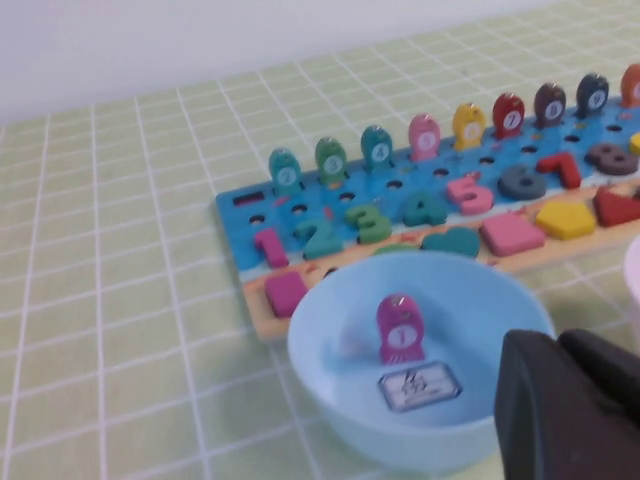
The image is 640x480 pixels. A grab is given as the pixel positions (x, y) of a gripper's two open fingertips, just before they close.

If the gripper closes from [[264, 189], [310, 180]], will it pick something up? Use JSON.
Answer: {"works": true}

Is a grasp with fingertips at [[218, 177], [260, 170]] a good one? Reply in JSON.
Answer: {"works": false, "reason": "misses"}

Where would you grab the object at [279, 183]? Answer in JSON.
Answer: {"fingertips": [[265, 188], [309, 181]]}

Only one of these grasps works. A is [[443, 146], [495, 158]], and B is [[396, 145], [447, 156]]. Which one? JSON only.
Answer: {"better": "B", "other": "finger_hits_object"}

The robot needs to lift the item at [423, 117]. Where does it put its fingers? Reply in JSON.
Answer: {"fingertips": [[399, 152], [449, 147]]}

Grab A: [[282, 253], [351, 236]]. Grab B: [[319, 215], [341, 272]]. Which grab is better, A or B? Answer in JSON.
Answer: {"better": "B", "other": "blocked"}

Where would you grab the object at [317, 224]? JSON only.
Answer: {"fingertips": [[300, 215], [340, 277]]}

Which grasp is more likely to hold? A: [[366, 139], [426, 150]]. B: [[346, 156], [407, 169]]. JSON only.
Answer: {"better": "B", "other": "misses"}

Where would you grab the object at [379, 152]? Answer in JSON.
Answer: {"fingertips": [[351, 164], [404, 158]]}

